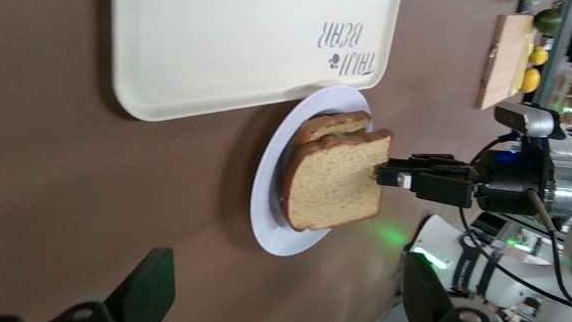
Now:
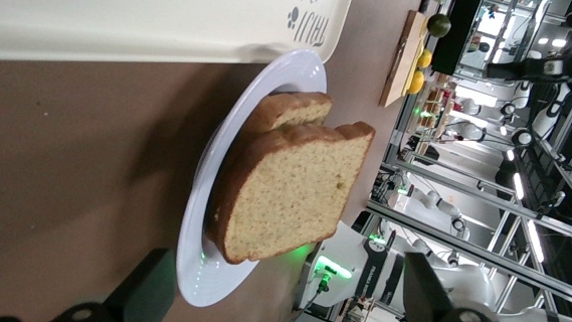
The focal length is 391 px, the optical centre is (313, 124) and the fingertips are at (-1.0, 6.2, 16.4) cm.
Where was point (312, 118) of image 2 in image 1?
[351, 130]
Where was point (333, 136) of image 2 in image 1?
[355, 141]
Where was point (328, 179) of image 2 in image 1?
[359, 172]
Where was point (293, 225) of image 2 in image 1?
[338, 206]
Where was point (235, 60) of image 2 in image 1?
[285, 99]
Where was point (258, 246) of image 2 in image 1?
[314, 219]
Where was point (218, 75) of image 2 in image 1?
[274, 111]
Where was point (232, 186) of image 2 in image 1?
[288, 178]
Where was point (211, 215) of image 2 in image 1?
[279, 198]
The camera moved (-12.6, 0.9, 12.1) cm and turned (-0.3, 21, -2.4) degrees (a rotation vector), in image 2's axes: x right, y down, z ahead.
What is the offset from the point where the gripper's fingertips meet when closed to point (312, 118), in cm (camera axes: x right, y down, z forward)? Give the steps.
In image 1: (351, 130)
Lens distortion: small
With the camera's turn undone = (351, 130) rotated by (0.3, -21, 2.4) degrees = (205, 127)
Parallax in x = 205 − 312 = -107 px
Pixels from centre = 205 − 313 = -108 px
Depth = (focal length × move right − pixels from centre × move ahead) / parallax = (391 × (-12.6) − (-108) × 12.1) / (-107) = (-4926.6 − (-1306.8)) / (-107) = -3619.8 / (-107) = 33.8 cm
Right of the camera = (x − centre x) × depth / focal length = (312 − 313) × 33.8 / 391 = -0.1 cm
Down from the camera = (y − centre y) × depth / focal length = (118 − 124) × 33.8 / 391 = -0.5 cm
From the fingertips = (right, down, depth) − fingertips = (-0.1, -0.5, 33.8) − (-1.0, 6.2, 16.4) = (0.9, -6.7, 17.4) cm
If I closed now, would that point be between the fingertips? no
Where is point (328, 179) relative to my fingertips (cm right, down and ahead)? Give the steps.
In image 1: (359, 172)
Lens distortion: small
With the camera's turn undone = (359, 172) rotated by (0.3, -21, 2.4) degrees = (211, 170)
Parallax in x = 211 − 328 = -117 px
Pixels from centre = 211 − 313 = -102 px
Depth = (focal length × move right − pixels from centre × move ahead) / parallax = (391 × (-12.6) − (-102) × 12.1) / (-117) = (-4926.6 − (-1234.2)) / (-117) = -3692.4 / (-117) = 31.6 cm
Right of the camera = (x − centre x) × depth / focal length = (328 − 313) × 31.6 / 391 = 1.2 cm
Down from the camera = (y − centre y) × depth / focal length = (179 − 124) × 31.6 / 391 = 4.4 cm
From the fingertips = (right, down, depth) − fingertips = (1.2, 4.4, 31.6) − (-1.0, 6.2, 16.4) = (2.2, -1.8, 15.2) cm
If I closed now, would that point be between the fingertips? no
